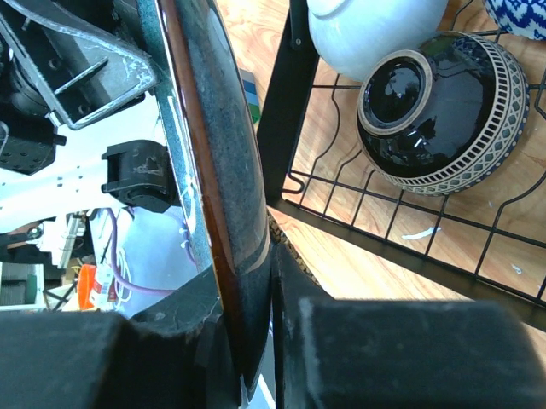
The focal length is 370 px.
Is the spot at pixel <34, 116> or the spot at pixel <391, 30> the nearer one? Answer in JSON.
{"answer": "spot at pixel <391, 30>"}
Depth estimate for the spot at pixel <292, 236>, please. (in centimetres) Answer in JSON.
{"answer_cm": 41.2}
Tell which is farther away: the spot at pixel <477, 190> or the spot at pixel <55, 98>. Answer in JSON.
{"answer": "spot at pixel <477, 190>"}
What distance is the spot at pixel <407, 53> from the camera at? (in centimetres) Answer in JSON.
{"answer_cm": 21.9}
What's the spatial distance between the spot at pixel <55, 98> and the spot at pixel <391, 30>? (in centimetres) Answer in JSON.
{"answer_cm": 23.1}
Depth estimate for the spot at pixel <37, 41>, please. (in centimetres) Answer in JSON.
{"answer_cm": 21.3}
Report the point-to-point distance between the spot at pixel <292, 236> and the spot at pixel <407, 53>. (in centimetres) Answer in JSON.
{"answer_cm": 23.8}
